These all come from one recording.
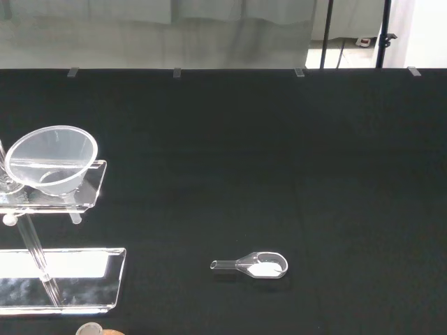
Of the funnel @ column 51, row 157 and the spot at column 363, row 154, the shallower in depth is the funnel @ column 51, row 157.
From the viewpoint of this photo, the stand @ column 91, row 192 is 45.2 cm away.
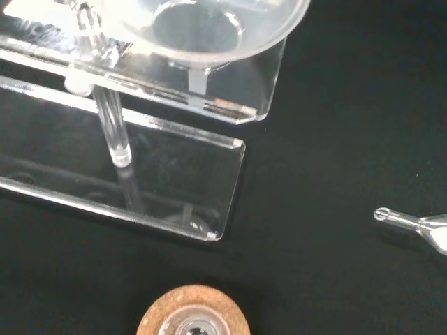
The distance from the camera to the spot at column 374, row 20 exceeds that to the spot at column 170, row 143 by 9.5 cm.
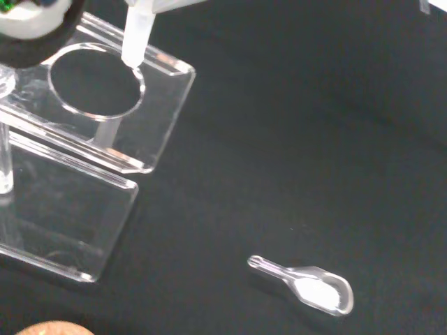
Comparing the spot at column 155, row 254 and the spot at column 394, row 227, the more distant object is the spot at column 394, row 227.
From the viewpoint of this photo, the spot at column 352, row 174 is 50.3 cm away.
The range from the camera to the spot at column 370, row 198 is 49.6 cm.
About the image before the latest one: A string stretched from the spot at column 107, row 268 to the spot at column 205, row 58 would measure 21.2 cm.
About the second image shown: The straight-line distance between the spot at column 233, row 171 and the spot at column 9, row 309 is 19.8 cm.
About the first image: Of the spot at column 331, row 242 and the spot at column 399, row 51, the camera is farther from the spot at column 399, row 51.
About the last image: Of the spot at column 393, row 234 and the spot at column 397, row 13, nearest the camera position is the spot at column 393, row 234.
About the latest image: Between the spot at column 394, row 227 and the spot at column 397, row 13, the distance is 40.5 cm.
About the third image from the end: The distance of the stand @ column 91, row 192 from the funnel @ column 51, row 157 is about 7.1 cm.
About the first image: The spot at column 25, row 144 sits 45.8 cm from the camera.
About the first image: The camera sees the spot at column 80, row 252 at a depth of 61.2 cm.
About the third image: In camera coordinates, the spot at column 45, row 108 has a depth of 19.8 cm.
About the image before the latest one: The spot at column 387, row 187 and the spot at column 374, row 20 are 19.9 cm apart.
